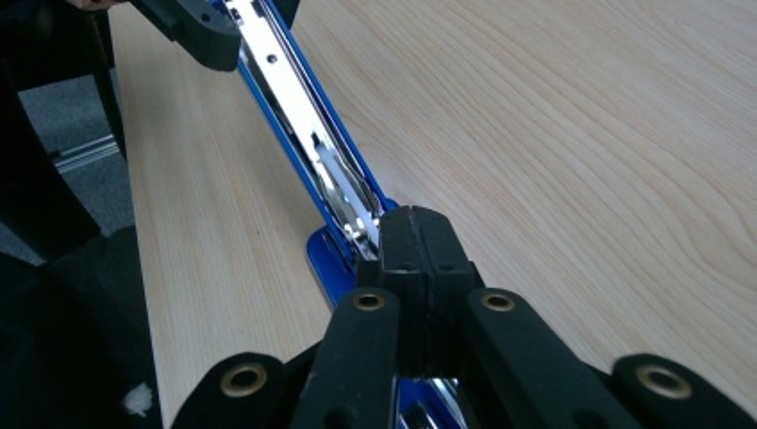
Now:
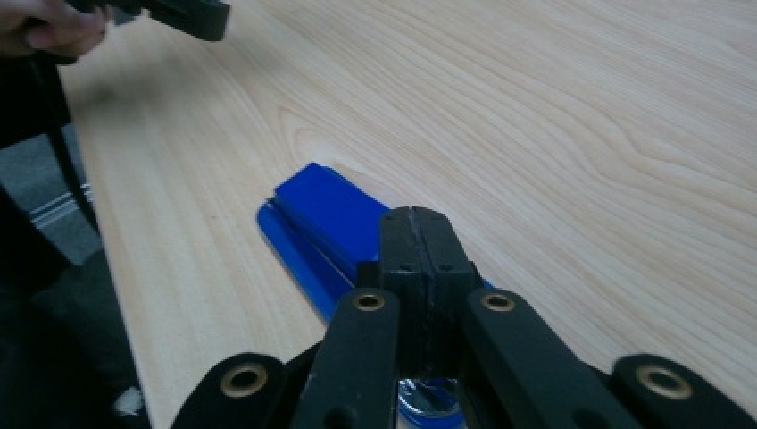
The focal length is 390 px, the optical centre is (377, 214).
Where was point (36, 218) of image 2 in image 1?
[65, 160]
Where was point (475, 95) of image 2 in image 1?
[562, 137]
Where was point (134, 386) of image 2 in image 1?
[146, 383]
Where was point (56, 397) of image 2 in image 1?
[69, 392]
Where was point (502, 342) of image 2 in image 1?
on the gripper
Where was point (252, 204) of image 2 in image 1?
[301, 225]
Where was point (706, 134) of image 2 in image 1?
out of view
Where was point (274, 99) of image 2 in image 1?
[334, 102]
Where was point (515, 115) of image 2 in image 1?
[607, 169]
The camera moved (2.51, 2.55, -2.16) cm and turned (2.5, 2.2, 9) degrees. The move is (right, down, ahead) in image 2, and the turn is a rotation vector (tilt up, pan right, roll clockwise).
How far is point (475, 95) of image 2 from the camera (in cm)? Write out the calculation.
Same point in image 1: (562, 137)
Lens distortion: small
Without the rotation = (562, 137) rotated by (-2.5, -2.2, -9) degrees = (530, 130)
Parallax in x = 530 − 475 = 55 px
Pixels from centre = 530 − 377 = 153 px
Depth = (focal length × move right − pixels from centre × move ahead) / parallax = (390 × 2.51 − 153 × (-2.16)) / 55 = (978.9 − (-330.48)) / 55 = 1309.38 / 55 = 23.8 cm
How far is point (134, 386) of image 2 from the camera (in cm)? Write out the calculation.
Same point in image 1: (146, 383)
Lens distortion: small
Without the rotation = (146, 383) rotated by (-2.5, -2.2, -9) degrees = (152, 445)
Parallax in y = 445 − 386 = 59 px
Pixels from centre = 445 − 214 = 231 px
Depth = (focal length × move down − pixels from centre × move ahead) / parallax = (390 × 2.55 − 231 × (-2.16)) / 59 = (994.5 − (-498.96)) / 59 = 1493.46 / 59 = 25.3 cm
